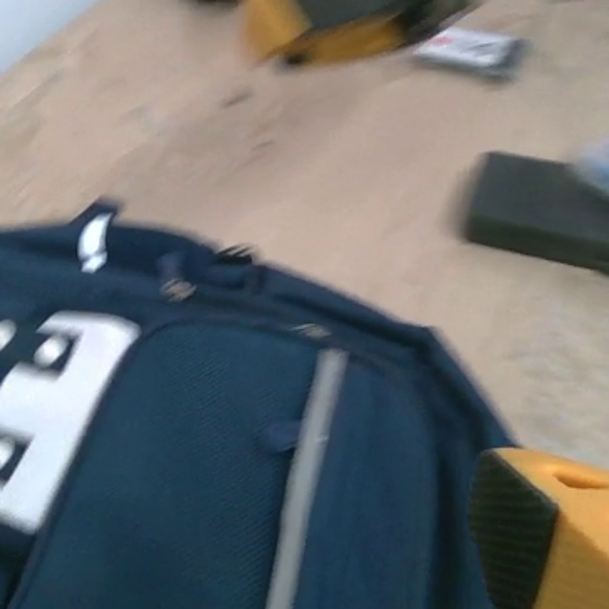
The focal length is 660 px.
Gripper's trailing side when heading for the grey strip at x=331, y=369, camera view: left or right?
left
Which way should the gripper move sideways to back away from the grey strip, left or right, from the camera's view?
left
